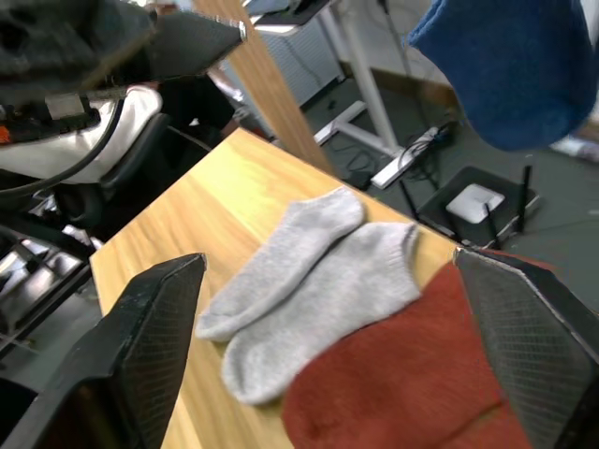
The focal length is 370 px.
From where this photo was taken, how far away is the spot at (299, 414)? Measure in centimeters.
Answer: 24 cm.
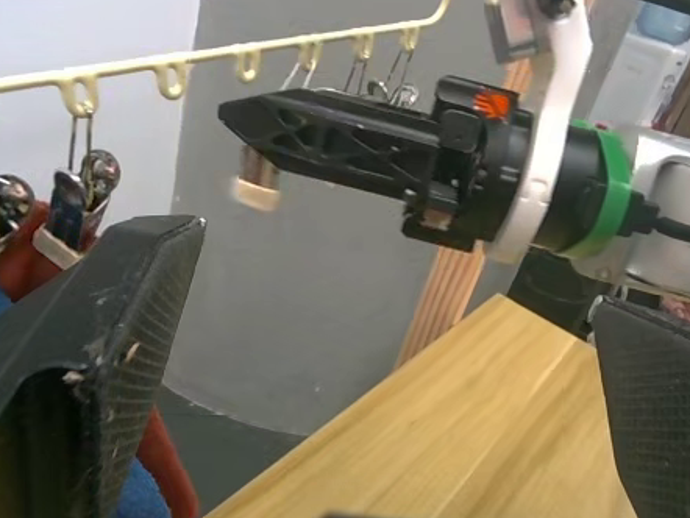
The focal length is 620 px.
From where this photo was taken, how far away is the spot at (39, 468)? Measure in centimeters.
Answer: 7 cm.
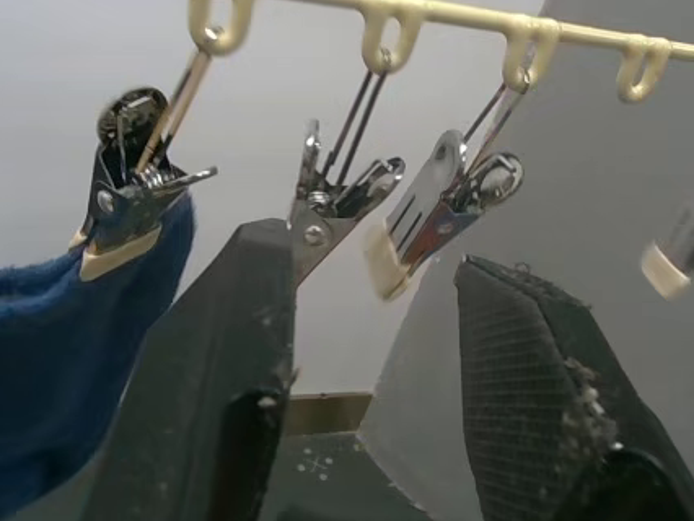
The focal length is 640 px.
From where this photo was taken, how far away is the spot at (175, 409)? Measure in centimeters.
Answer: 6 cm.
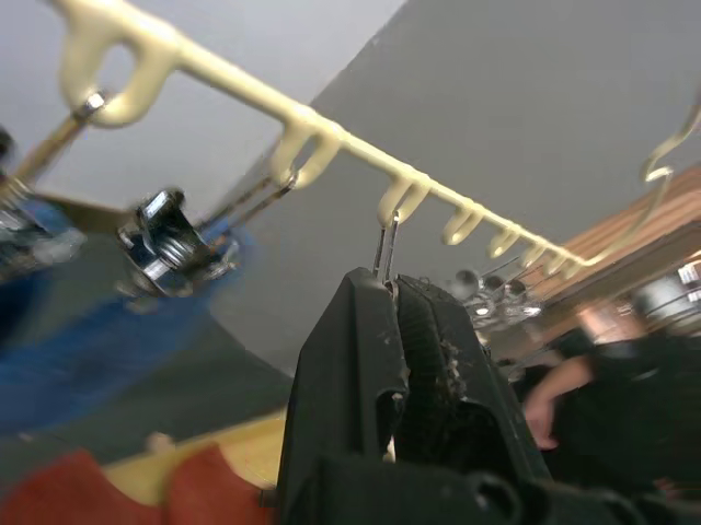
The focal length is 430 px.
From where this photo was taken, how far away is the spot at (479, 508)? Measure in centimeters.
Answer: 5 cm.
